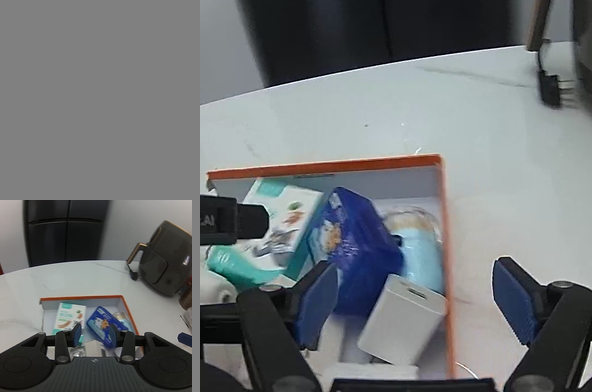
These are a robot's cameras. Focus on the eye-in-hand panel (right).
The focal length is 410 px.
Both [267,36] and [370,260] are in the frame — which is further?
[267,36]

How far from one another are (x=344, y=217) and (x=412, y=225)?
0.05 m

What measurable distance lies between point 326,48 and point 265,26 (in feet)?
0.72

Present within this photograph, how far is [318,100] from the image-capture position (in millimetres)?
520

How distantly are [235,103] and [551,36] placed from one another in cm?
91.7

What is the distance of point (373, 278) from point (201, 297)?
0.13 m

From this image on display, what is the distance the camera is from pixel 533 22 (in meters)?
0.44

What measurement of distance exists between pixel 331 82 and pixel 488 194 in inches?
11.56

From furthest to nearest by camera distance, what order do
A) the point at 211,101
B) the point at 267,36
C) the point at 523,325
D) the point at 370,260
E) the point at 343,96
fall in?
the point at 211,101 → the point at 267,36 → the point at 343,96 → the point at 370,260 → the point at 523,325

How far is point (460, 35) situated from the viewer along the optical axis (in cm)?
129.8

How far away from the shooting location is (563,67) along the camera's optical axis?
47.6 centimetres

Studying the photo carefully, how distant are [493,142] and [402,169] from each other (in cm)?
11.9

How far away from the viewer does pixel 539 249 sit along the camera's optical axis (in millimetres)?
317

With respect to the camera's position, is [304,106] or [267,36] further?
[267,36]

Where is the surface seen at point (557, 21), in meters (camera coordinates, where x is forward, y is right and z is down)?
(1.008, 0.449, -0.483)

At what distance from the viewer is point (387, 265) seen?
260 millimetres

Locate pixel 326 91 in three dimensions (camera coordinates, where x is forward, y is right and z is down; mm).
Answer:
(532, -93, -138)

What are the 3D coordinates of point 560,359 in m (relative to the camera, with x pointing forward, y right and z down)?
(0.065, 0.029, 0.029)

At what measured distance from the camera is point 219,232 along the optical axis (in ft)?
0.45

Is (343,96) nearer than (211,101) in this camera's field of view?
Yes

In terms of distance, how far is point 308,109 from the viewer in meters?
0.51

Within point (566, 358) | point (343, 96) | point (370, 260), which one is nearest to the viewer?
point (566, 358)

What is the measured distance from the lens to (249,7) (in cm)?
115.3
